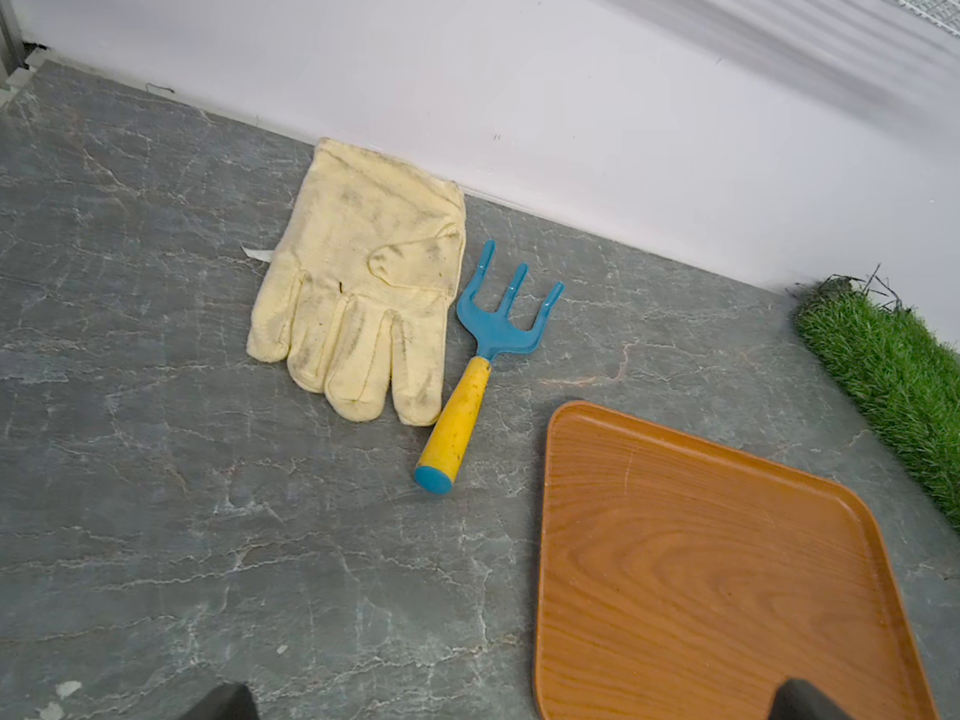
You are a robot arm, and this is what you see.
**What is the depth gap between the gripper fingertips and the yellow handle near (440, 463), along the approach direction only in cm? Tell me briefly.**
21.0 cm more.

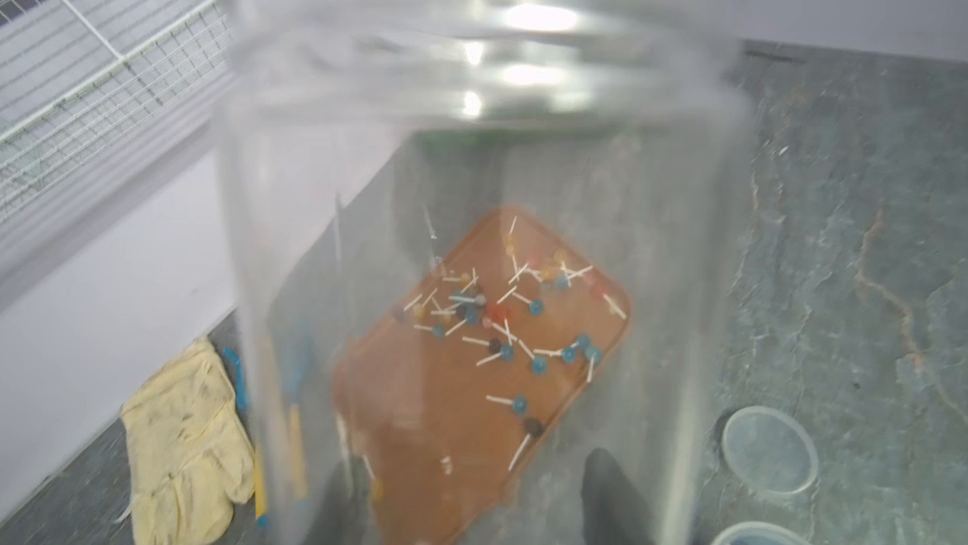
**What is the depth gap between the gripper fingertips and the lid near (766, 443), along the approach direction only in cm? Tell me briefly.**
13.8 cm more.

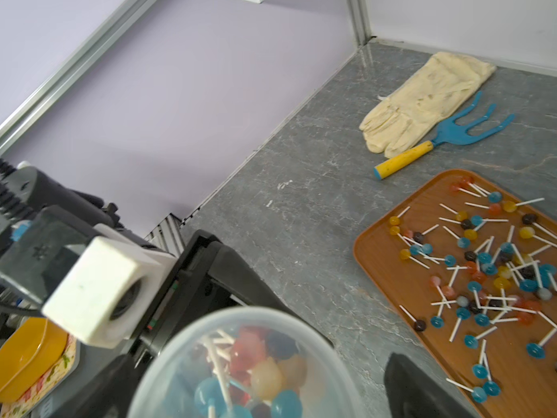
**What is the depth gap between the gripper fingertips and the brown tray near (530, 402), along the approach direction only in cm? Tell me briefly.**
11.7 cm more.

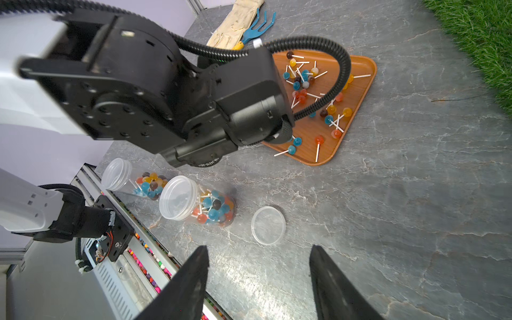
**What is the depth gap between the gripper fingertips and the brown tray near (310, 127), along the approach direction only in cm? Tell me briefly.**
25.5 cm more.

